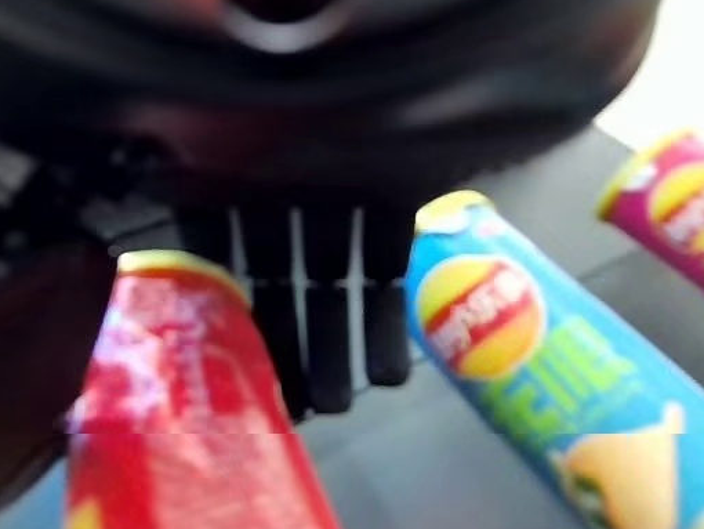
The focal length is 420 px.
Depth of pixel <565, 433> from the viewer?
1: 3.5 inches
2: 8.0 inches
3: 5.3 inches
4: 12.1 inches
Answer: 3
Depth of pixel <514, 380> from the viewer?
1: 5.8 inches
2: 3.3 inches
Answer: 1
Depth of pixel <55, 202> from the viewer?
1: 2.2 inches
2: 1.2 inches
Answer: 1
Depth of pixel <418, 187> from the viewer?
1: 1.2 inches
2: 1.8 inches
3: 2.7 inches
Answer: 3
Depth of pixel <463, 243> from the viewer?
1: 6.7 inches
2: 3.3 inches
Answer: 1
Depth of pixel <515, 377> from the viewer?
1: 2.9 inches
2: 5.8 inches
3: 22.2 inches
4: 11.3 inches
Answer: 2
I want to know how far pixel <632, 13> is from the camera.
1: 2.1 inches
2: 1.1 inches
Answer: 1
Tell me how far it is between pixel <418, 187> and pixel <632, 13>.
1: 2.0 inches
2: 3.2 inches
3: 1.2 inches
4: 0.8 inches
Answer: 3
